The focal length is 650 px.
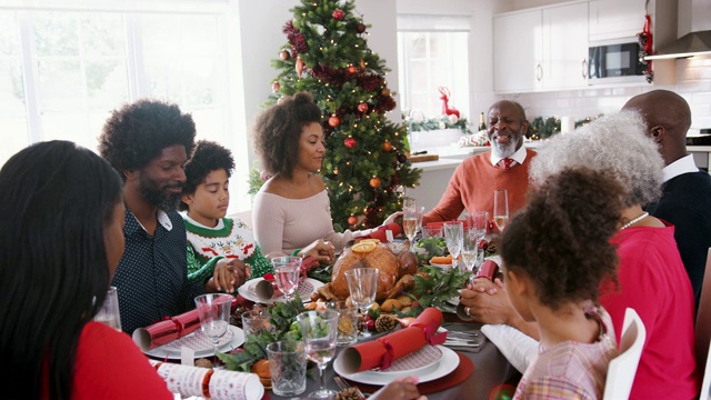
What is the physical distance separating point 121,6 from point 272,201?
244cm

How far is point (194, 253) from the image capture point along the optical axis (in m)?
2.40

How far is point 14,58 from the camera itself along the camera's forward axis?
14.2 ft

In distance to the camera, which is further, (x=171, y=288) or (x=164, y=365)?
(x=171, y=288)

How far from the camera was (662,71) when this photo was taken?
595 cm

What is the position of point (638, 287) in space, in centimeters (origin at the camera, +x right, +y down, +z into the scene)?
(62, 19, 143)

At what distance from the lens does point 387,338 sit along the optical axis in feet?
4.73

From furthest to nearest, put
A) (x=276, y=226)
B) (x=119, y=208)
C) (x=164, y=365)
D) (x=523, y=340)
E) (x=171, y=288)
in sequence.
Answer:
1. (x=276, y=226)
2. (x=171, y=288)
3. (x=523, y=340)
4. (x=164, y=365)
5. (x=119, y=208)

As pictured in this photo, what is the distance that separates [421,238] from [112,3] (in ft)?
9.84

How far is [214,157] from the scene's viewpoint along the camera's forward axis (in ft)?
8.02

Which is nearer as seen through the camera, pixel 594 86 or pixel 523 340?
pixel 523 340

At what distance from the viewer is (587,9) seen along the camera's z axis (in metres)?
6.37

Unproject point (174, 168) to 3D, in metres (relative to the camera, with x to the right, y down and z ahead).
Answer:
(-0.58, -0.10, 2.10)

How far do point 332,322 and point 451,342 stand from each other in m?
0.38

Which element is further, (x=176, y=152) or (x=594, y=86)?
(x=594, y=86)

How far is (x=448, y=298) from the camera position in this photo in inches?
73.1

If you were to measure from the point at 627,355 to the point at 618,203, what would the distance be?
28 cm

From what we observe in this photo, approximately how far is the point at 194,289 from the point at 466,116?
5.62 meters

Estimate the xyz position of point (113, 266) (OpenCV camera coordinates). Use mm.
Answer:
(-416, 114, 1121)

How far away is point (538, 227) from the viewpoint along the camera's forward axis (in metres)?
1.18

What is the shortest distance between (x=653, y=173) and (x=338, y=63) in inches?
113

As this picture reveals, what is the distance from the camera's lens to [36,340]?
921 mm

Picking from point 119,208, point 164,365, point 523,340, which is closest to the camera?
point 119,208
